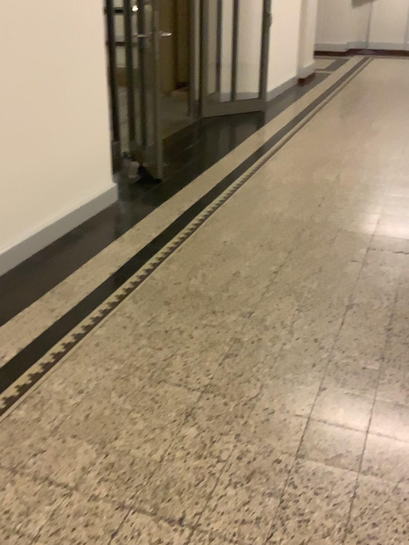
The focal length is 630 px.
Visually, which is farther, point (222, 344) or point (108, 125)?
point (108, 125)

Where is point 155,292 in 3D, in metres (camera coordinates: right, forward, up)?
(-0.24, 3.12, -0.10)

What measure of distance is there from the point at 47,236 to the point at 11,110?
788 millimetres

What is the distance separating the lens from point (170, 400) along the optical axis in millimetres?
2334

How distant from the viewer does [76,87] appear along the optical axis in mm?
3648

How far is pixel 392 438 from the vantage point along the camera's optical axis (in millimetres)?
2164

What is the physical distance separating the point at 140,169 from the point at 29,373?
2.46 metres

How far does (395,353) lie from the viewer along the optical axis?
264 cm

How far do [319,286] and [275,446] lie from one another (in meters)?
1.23

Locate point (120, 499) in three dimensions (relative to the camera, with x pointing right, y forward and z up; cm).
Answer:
(-25, 190, -68)

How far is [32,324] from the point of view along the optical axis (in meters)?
2.82

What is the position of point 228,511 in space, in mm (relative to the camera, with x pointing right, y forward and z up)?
(70, 1871, -699)

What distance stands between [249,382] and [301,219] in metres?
1.78

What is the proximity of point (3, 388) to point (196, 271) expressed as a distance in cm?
127

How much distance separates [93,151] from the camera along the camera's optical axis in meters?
3.98

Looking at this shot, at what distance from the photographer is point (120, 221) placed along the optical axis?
3946 millimetres

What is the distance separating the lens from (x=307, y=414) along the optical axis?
2.27 m

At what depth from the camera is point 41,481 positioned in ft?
6.42

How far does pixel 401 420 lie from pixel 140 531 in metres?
1.01
